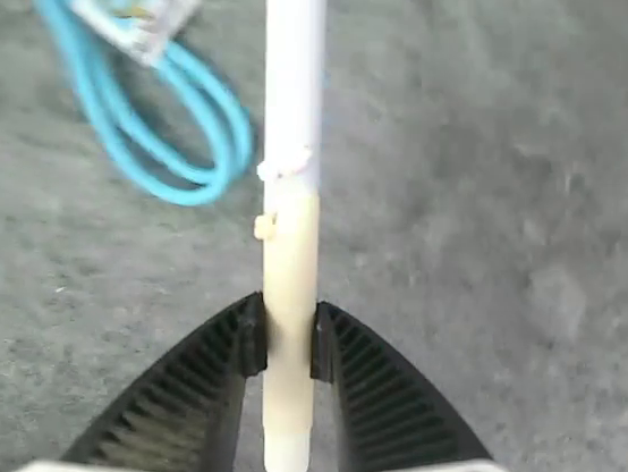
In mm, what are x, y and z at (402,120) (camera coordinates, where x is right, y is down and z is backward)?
(33, -43, -190)

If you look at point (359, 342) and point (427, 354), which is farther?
point (427, 354)

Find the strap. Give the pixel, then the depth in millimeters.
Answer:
[91, 90], 178 millimeters

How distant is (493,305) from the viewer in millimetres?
212

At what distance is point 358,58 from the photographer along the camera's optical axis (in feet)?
0.60

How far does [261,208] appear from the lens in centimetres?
19.7

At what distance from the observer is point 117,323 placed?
20.9cm

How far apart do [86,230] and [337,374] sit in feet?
0.43

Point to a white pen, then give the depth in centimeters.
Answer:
[289, 188], 11.7 centimeters

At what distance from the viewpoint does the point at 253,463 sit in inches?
9.00

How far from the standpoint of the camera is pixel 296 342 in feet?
0.43

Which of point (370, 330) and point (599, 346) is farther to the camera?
point (599, 346)

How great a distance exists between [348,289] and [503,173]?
76mm

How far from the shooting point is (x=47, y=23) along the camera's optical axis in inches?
6.89

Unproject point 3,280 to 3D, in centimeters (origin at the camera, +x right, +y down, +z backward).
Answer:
(-12.1, 1.7, -20.3)

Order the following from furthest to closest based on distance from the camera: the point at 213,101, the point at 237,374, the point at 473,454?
1. the point at 213,101
2. the point at 237,374
3. the point at 473,454

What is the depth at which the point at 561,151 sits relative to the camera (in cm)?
19.4

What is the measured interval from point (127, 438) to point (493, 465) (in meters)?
0.06

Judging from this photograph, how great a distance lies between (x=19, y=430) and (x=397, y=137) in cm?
20.1
